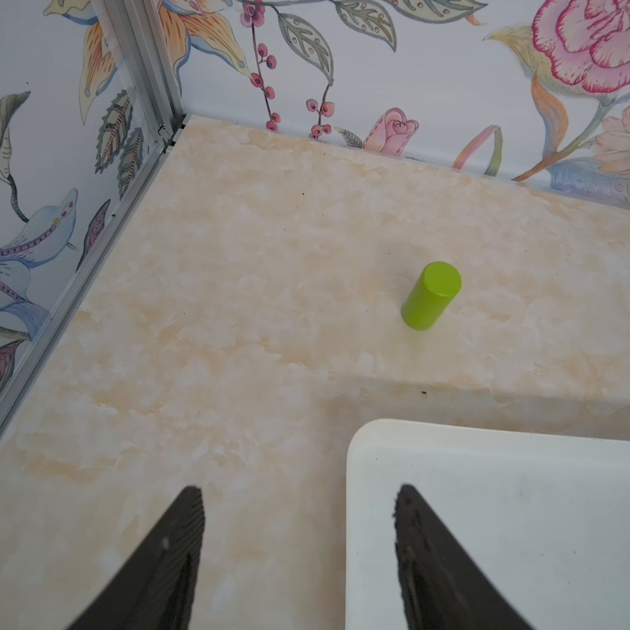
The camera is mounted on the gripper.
Horizontal and vertical move so the jaws point at the white plastic tray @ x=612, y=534, in cm?
You'd go 21.4cm right and 15.3cm down.
Camera view: the small green cylinder left or right of the gripper?
That's right.
how far forward must the claw go to be level with the small green cylinder
[cm]
Estimated 17.6cm.
Forward distance along the gripper's axis, fingertips to the white plastic tray, in cm?
Roughly 8.8cm.
